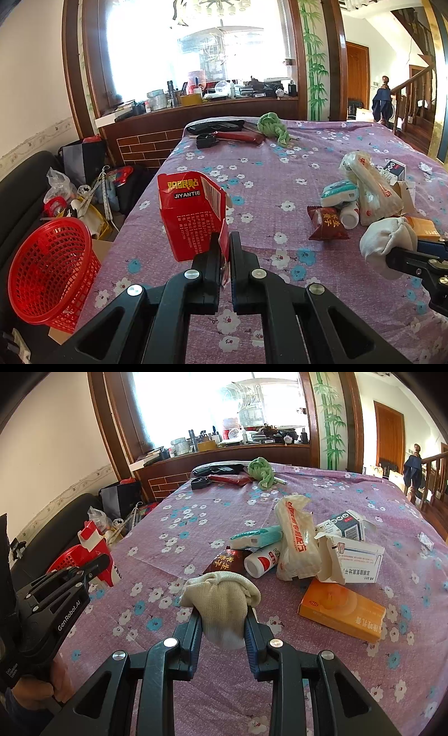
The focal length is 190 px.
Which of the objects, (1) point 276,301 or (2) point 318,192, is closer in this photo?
(1) point 276,301

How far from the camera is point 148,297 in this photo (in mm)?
65

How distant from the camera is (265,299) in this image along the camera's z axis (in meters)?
0.064

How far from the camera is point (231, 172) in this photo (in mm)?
390

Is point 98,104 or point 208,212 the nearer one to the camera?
point 208,212

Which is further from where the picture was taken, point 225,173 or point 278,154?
point 278,154

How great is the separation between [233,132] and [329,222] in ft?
1.449

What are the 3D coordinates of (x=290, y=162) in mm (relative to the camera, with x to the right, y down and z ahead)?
(149, -45, 402)

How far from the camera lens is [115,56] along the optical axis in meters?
0.929

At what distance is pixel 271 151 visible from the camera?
1.484ft

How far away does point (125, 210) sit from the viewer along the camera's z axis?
81.7cm

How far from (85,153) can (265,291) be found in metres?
1.164

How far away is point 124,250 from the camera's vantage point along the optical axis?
22.3 cm

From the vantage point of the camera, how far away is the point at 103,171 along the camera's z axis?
98.3cm

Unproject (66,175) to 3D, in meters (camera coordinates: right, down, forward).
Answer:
(-0.958, -0.049, 0.825)

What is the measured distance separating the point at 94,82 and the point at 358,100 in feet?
16.934

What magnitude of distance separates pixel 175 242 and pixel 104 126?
1.212m

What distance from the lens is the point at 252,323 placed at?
13.6 cm

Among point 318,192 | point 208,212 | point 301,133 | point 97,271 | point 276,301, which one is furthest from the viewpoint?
point 301,133

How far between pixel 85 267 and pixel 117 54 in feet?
4.573

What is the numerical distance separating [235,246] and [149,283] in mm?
145

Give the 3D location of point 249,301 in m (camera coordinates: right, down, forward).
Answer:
(0.010, 0.049, 0.065)

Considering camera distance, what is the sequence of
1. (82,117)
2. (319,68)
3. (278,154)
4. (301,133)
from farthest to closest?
(82,117)
(319,68)
(301,133)
(278,154)
